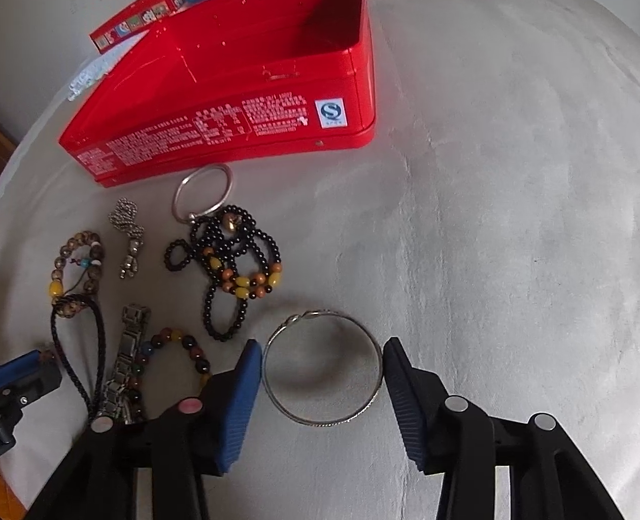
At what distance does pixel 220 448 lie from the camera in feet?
0.213

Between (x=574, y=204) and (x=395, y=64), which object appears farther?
(x=395, y=64)

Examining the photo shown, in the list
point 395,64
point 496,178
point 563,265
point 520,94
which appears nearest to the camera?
point 563,265

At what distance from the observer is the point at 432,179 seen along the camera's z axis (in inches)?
6.46

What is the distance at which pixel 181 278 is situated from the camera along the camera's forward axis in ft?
0.566

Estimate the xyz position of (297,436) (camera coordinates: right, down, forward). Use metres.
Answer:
(-0.010, 0.080, 0.125)

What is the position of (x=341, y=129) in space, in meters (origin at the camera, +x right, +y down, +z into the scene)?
(0.013, -0.076, 0.171)

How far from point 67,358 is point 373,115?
0.904 ft

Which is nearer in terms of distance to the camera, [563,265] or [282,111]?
[563,265]

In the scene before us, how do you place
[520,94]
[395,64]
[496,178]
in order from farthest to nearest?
[395,64], [520,94], [496,178]

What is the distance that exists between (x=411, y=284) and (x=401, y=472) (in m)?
0.087

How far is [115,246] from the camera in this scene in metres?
0.198

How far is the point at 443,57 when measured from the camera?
21.3cm

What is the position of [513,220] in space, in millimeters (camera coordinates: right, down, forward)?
(104, -22, 144)

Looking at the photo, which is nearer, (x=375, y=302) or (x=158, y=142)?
(x=375, y=302)

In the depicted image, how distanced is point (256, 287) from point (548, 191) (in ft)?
0.578

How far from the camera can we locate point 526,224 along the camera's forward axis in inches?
5.56

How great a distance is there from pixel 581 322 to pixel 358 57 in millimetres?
174

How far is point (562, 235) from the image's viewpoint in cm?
13.4

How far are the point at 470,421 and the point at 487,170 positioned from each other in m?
0.146

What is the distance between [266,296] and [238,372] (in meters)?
0.063

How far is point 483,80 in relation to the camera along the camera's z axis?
0.193m

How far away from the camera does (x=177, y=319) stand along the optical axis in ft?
0.531
